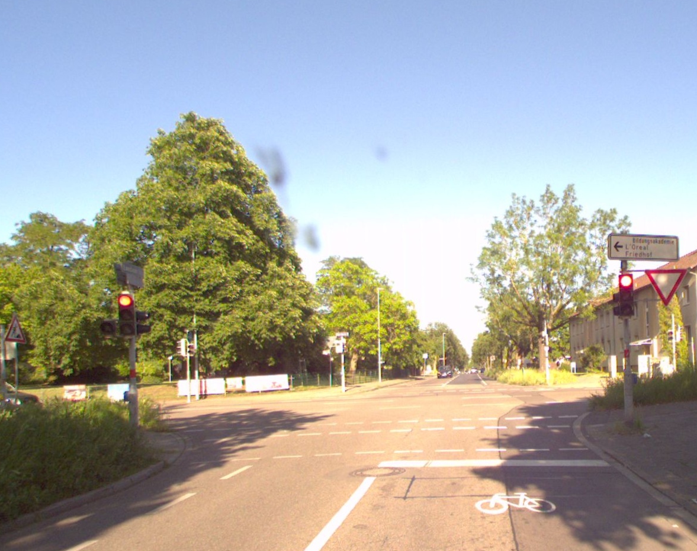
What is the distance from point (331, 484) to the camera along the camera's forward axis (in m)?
7.16

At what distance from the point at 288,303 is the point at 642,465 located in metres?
26.6

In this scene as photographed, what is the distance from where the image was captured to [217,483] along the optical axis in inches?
325

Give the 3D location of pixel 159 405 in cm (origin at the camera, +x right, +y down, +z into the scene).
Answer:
(-507, 363, 1703)

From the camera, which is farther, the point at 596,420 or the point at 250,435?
the point at 250,435

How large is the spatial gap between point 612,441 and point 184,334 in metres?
28.6

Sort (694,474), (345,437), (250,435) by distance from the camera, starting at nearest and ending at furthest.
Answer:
(694,474)
(345,437)
(250,435)

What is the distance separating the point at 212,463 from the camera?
10121mm

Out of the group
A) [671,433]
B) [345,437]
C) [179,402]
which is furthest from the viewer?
[179,402]

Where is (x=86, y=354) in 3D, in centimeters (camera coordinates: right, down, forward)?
(-1551, 503, 3894)

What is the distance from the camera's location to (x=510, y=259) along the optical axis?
36.7 meters

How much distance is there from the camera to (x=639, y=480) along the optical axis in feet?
20.6

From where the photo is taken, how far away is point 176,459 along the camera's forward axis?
11232 mm

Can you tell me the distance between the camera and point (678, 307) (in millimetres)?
32193

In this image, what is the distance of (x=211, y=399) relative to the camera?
111 feet

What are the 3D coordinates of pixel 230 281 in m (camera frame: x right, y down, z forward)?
(-6.14, 0.50, 33.93)

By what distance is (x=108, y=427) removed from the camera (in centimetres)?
938

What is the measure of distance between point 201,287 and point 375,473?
27668mm

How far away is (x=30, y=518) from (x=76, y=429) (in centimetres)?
261

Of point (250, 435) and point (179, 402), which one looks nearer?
point (250, 435)

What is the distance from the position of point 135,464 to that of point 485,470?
5.57 m

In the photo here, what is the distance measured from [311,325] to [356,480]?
87.1ft

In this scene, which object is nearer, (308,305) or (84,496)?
(84,496)
